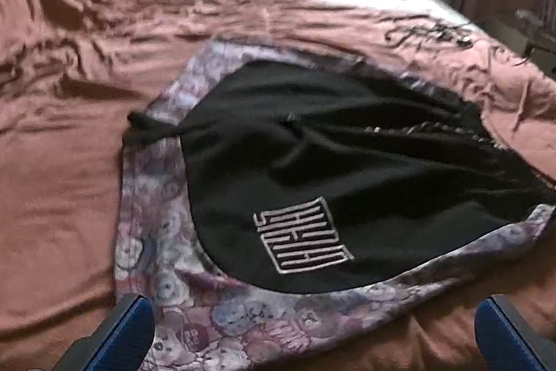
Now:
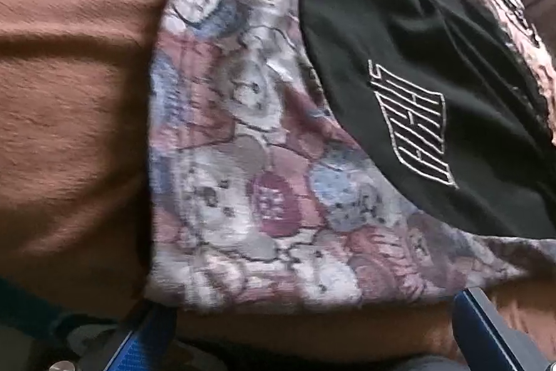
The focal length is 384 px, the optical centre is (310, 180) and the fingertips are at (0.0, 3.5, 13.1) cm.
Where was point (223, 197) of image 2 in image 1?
[166, 344]
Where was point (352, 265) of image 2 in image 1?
[246, 349]
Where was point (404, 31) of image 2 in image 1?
[282, 168]
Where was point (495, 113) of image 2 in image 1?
[389, 173]
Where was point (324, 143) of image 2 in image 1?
[217, 293]
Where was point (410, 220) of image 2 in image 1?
[297, 306]
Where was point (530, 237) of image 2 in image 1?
[452, 249]
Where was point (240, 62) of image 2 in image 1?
[157, 277]
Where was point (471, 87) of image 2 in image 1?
[360, 165]
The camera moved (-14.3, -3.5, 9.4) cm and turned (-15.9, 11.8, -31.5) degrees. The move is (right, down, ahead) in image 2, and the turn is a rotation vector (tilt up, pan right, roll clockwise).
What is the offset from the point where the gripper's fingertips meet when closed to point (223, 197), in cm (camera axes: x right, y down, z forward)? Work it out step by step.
In image 1: (166, 344)
Lens distortion: too large to triangulate
Depth by eye ≈ 12.1 cm
Right of the camera = (x - centre x) * depth / focal length = (223 - 310) * 12.1 / 384 = -2.7 cm
Down from the camera = (y - centre y) * depth / focal length = (197 - 180) * 12.1 / 384 = 0.5 cm
Offset = (right, down, depth) - fingertips = (-2.7, 0.5, 12.1) - (0.0, 3.5, 13.1) = (-2.7, -3.0, -1.0) cm
Between the fingers? no
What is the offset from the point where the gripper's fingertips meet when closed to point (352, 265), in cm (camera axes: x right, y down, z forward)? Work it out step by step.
In image 1: (246, 349)
Lens distortion: too large to triangulate
Depth by eye ≈ 14.4 cm
Right of the camera = (x - centre x) * depth / focal length = (352 - 310) * 14.4 / 384 = 1.6 cm
Down from the camera = (y - centre y) * depth / focal length = (265 - 180) * 14.4 / 384 = 3.2 cm
Offset = (right, down, depth) - fingertips = (1.6, 3.2, 14.4) - (0.0, 3.5, 13.1) = (1.6, -0.3, 1.3) cm
Between the fingers? maybe
